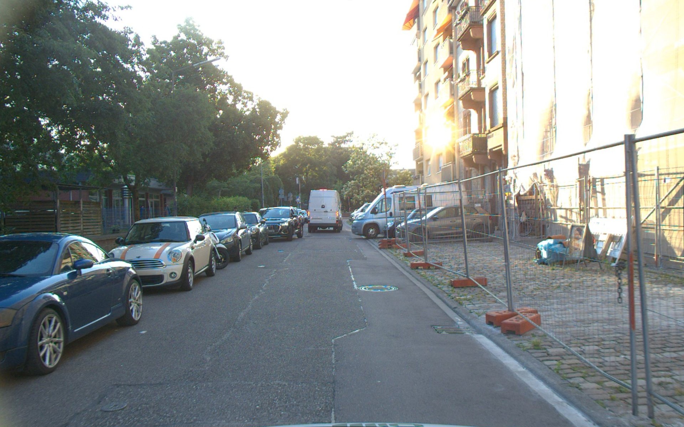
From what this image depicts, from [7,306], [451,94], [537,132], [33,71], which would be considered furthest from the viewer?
[451,94]

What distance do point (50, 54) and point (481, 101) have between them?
25086 millimetres

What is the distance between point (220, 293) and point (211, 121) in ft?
64.0

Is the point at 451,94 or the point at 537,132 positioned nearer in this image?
the point at 537,132

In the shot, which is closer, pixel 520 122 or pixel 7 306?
pixel 7 306

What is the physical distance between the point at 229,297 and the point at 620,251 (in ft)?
28.9

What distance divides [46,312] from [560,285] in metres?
8.56

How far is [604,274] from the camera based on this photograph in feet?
38.1

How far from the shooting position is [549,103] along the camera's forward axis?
18895 millimetres

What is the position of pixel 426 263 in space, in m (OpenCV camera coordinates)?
(2.00, 1.29, 14.62)

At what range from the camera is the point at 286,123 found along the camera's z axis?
125 feet

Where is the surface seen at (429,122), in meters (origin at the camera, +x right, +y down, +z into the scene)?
(6.98, -7.12, 49.36)

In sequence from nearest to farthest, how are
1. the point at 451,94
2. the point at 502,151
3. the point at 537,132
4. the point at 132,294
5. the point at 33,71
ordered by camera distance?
the point at 132,294 < the point at 33,71 < the point at 537,132 < the point at 502,151 < the point at 451,94

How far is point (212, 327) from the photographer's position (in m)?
7.69

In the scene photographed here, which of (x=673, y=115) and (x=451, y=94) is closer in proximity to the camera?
(x=673, y=115)

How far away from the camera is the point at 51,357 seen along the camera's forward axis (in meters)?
5.65

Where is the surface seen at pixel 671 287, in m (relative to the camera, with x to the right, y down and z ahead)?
(5.45, 1.25, 9.68)

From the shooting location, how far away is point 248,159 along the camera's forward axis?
39891 millimetres

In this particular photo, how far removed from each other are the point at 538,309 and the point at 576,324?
497mm

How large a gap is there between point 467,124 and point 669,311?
99.5ft

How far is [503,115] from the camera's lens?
27.0 m

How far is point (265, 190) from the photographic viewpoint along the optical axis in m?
71.6

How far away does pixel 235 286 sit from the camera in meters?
11.8
